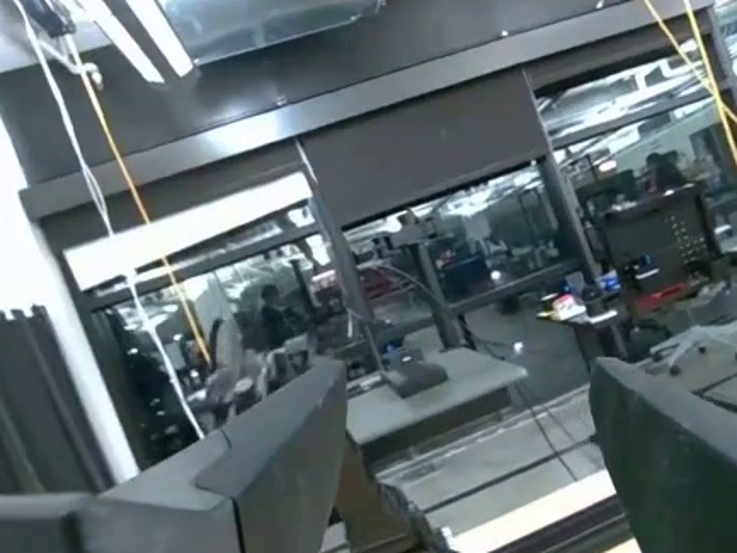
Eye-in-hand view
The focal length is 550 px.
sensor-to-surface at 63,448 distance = 9.8 ft
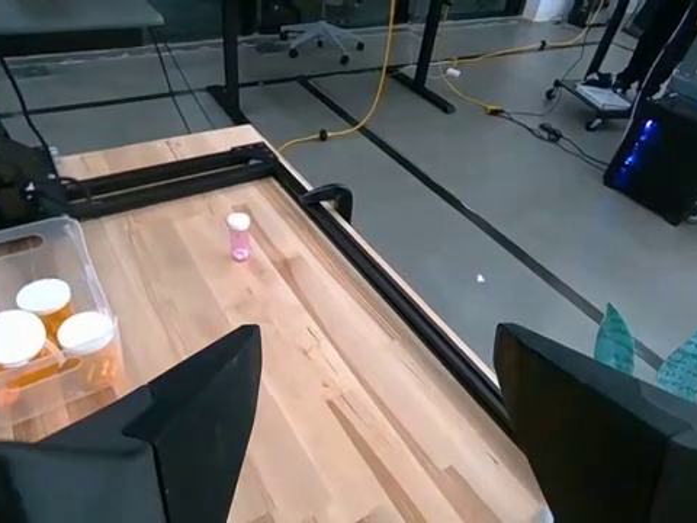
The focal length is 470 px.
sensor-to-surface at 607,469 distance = 0.2 ft
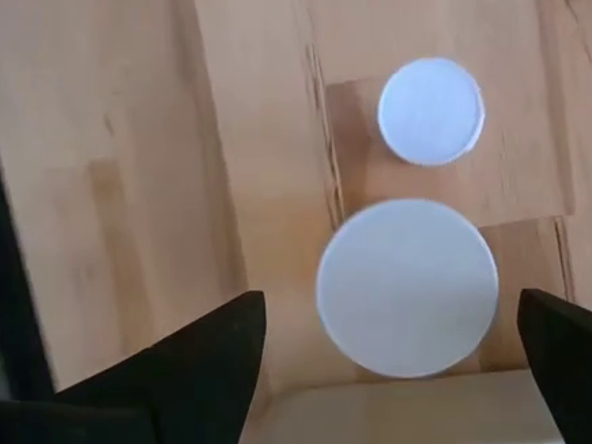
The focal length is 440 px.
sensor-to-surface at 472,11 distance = 0.5 ft
